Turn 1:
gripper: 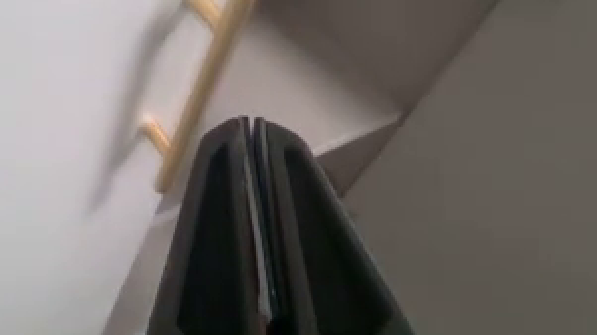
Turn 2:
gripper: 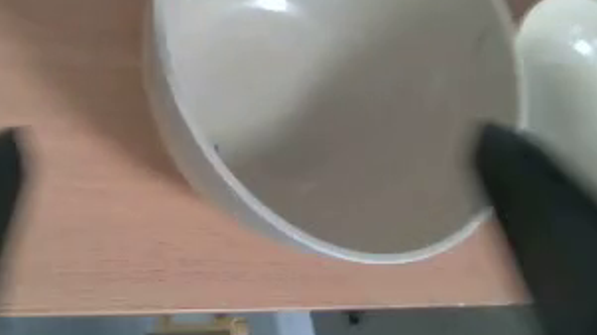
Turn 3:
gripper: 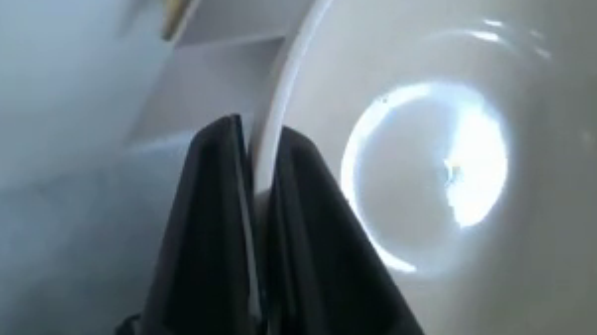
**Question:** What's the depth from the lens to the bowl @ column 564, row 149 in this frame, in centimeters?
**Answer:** 18.3 centimetres

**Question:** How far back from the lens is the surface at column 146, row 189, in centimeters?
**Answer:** 97.3 centimetres

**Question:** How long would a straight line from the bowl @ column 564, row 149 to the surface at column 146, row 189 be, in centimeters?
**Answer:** 84.8 centimetres

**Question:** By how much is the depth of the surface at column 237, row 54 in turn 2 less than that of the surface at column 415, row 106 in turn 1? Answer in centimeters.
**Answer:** 49.3 centimetres

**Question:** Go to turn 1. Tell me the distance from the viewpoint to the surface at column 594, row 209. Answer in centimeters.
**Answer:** 68.6 centimetres

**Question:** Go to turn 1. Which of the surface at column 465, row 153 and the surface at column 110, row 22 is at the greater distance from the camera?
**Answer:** The surface at column 465, row 153

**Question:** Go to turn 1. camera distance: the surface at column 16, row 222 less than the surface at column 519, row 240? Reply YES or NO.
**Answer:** YES

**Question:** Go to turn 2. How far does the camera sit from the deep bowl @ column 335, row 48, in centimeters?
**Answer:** 27.6 centimetres

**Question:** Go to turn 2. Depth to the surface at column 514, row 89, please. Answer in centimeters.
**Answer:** 24.7 centimetres

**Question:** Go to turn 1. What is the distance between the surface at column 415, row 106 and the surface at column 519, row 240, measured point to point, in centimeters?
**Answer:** 18.7 centimetres

